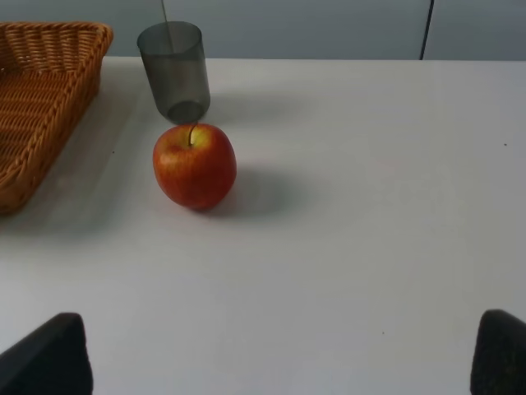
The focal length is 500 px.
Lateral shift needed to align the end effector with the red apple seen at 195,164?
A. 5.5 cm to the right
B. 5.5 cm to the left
B.
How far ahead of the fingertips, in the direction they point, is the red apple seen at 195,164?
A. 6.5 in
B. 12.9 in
B.
